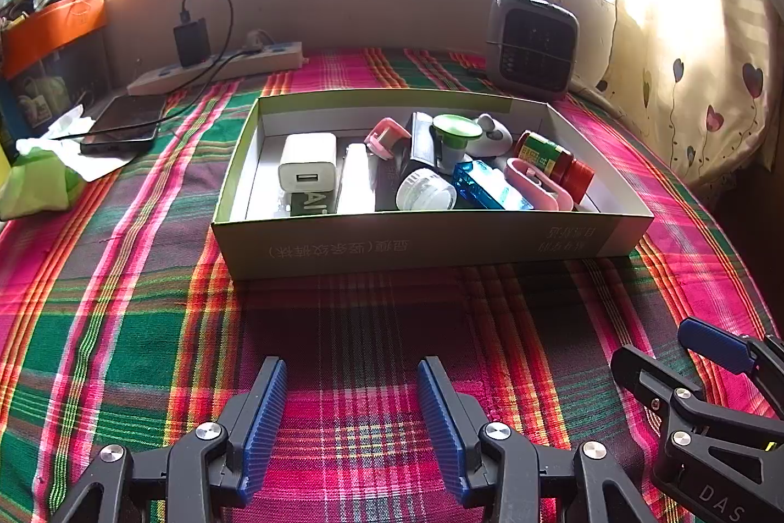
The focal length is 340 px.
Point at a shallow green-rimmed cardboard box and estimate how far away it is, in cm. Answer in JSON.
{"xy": [284, 246], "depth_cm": 13.8}
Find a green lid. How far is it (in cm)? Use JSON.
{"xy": [459, 130], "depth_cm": 18.8}
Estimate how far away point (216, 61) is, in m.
0.352
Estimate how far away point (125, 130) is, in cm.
24.2
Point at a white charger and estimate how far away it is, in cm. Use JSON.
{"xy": [306, 167], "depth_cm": 18.1}
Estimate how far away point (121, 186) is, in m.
0.217
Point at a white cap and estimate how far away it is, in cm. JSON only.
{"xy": [425, 189], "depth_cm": 15.6}
